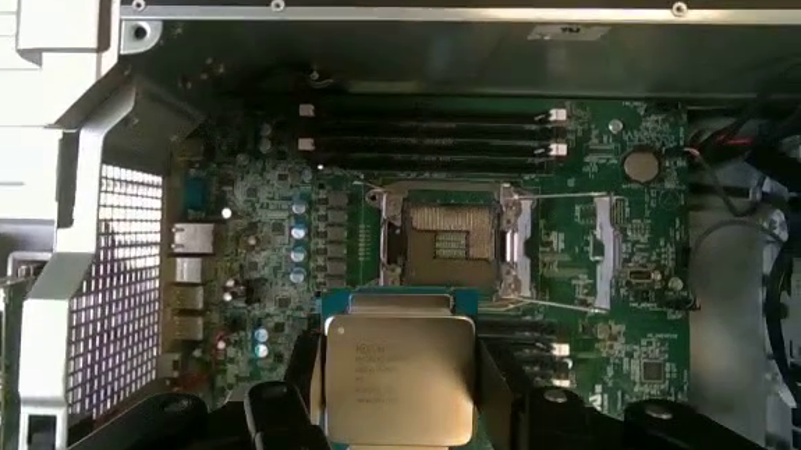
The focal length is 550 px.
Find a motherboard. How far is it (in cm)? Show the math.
Location: (539, 205)
Endpoints: (173, 247), (687, 260)
Apparent size = sqrt((687 - 173)**2 + (260 - 247)**2) = 514 px
Real size ~ 30.6 cm
Distance = focal length * real size / apparent size = 550 * 30.6 / 514 = 32.7 cm
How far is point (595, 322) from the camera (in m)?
0.330
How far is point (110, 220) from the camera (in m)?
0.235
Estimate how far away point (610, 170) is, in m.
0.336
